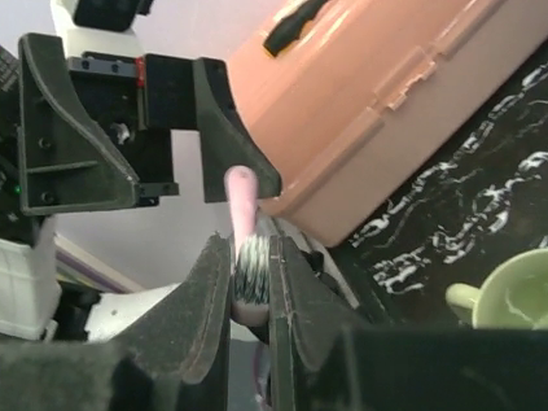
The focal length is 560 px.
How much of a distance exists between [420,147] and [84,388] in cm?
65.7

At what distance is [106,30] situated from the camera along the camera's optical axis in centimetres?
36.1

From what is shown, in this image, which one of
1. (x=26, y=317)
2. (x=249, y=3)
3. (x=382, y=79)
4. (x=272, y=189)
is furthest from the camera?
(x=249, y=3)

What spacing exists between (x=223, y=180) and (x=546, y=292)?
24.3 cm

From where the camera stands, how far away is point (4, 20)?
0.668m

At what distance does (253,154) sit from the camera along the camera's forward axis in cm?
34.3

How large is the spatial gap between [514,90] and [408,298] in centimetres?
27.6

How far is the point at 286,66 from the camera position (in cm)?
59.6

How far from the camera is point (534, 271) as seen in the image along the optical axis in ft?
1.280

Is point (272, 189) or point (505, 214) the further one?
point (505, 214)

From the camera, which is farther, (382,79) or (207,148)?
(382,79)

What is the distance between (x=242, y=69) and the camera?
2.167 feet

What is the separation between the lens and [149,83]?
14.22 inches

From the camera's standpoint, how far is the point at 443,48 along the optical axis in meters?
0.592

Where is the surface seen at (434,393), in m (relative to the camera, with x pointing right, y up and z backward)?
(0.009, -0.011, -0.033)

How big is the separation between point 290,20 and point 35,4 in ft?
1.049

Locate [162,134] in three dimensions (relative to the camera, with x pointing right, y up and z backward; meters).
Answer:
(-0.076, 0.049, -0.381)

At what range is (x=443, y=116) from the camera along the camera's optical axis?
0.644m

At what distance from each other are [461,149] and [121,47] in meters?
0.430

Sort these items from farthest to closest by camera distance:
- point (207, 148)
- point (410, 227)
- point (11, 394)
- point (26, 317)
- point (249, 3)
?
1. point (249, 3)
2. point (410, 227)
3. point (26, 317)
4. point (207, 148)
5. point (11, 394)

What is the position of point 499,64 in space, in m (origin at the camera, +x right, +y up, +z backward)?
(0.257, 0.161, -0.636)

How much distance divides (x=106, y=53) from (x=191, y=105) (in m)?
0.065

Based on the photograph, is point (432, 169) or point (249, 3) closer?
point (432, 169)
